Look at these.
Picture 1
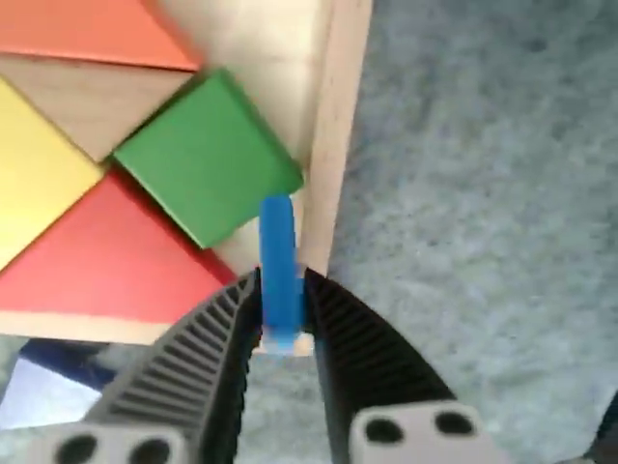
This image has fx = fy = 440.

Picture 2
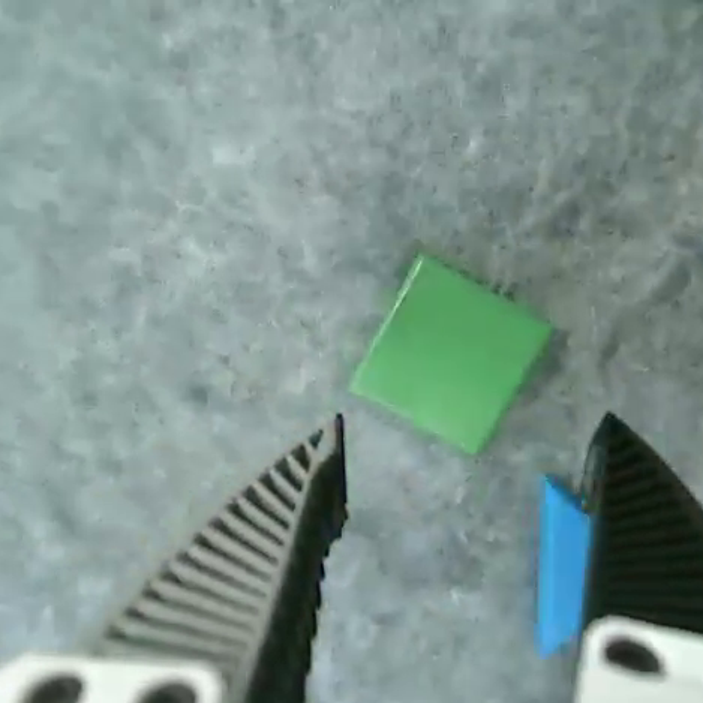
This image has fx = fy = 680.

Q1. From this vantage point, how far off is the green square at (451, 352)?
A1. 14 cm

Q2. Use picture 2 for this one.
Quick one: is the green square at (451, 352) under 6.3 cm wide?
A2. yes

